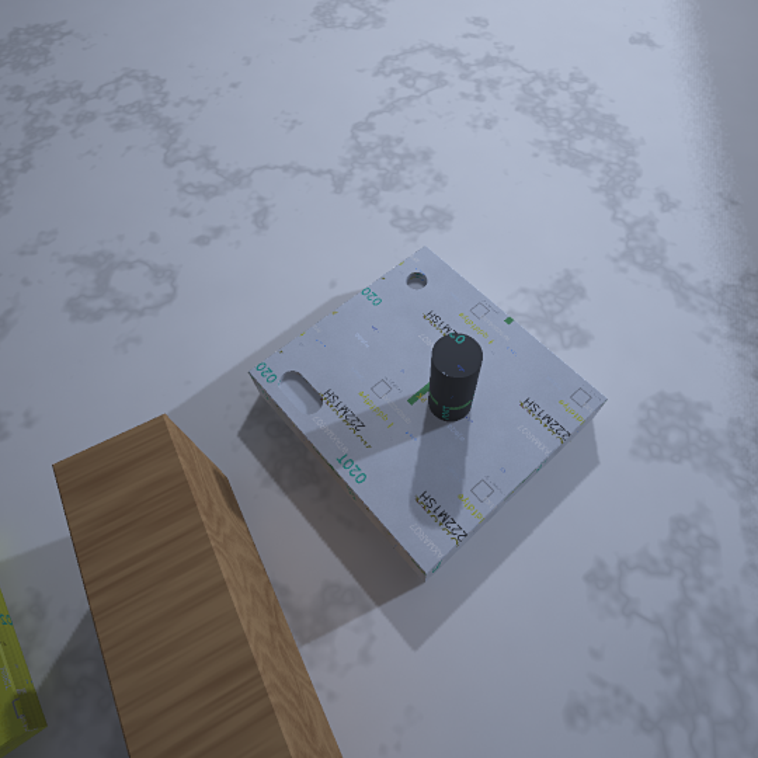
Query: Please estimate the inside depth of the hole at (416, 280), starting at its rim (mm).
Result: 5
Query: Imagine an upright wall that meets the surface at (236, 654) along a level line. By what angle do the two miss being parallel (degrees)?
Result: 90
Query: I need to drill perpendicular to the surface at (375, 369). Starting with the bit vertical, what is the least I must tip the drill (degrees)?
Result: 0
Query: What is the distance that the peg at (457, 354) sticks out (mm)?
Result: 45
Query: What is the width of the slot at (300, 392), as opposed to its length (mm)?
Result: 13
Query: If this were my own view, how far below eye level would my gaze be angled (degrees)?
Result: 62
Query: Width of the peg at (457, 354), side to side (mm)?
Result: 21
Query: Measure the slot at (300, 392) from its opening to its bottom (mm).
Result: 4
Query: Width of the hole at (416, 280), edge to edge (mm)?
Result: 12
